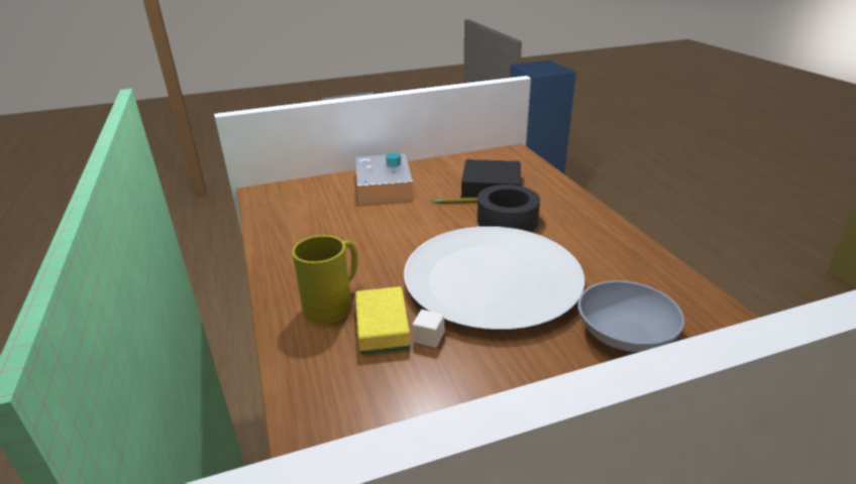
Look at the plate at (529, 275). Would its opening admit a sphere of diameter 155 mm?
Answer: yes
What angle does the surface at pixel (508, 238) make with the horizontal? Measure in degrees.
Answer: 26 degrees
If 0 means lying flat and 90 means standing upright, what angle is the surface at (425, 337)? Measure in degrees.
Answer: 90 degrees
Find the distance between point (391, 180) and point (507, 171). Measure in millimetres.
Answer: 240 mm
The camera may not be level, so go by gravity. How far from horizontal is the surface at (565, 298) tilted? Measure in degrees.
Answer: 26 degrees
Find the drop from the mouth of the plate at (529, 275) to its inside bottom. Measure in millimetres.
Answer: 18 mm
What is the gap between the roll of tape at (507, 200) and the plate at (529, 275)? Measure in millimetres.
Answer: 6 mm
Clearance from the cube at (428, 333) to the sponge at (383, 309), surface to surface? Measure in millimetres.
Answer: 5 mm
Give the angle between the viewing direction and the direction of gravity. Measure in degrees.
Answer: 59 degrees
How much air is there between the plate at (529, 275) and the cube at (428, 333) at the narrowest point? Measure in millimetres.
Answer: 5 mm
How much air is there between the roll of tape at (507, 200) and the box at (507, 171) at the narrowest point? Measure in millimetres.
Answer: 26 mm
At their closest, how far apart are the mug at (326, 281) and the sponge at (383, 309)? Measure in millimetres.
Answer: 8 mm
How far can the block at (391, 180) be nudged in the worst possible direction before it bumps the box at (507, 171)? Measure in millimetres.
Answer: 97 mm
